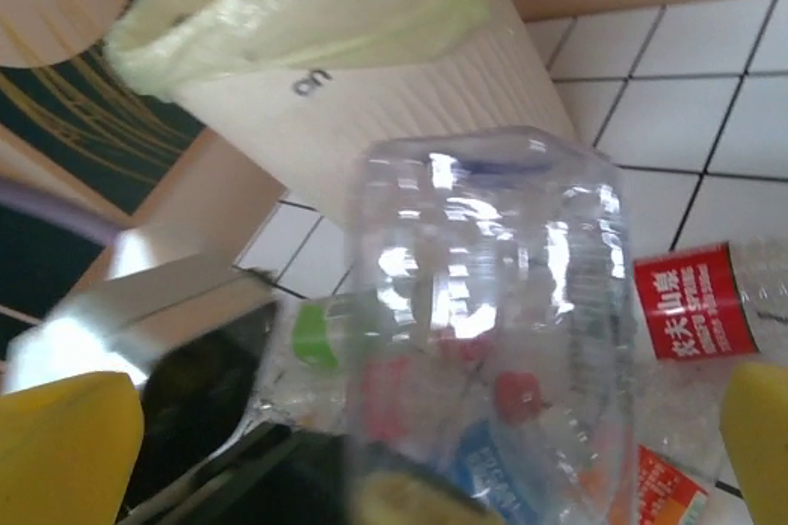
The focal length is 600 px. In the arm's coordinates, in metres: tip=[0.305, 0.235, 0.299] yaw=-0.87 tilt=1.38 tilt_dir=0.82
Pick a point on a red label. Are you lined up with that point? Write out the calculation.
Red label: at (686, 287)
Spot straight below the gripper: below the picture
Offset right in the picture ≈ 0.031 m
Offset up in the picture ≈ 0.161 m
Picture right, in the arm's axes = (cos(yaw), sin(yaw)) = (cos(-0.87), sin(-0.87)) = (0.645, -0.764)
Picture up, in the arm's axes = (-sin(yaw), cos(yaw)) = (0.764, 0.645)
Move = offset right × picture right + offset up × picture up = 0.031 × (0.645, -0.764) + 0.161 × (0.764, 0.645) = (0.143, 0.080) m
New position = tip + move = (0.305, 0.235) + (0.143, 0.080) = (0.448, 0.315) m
Length of the move = √(0.143² + 0.080²) = 0.164 m
Lined up (within 0.02 m)? 0.164 ≥ 0.02, so no
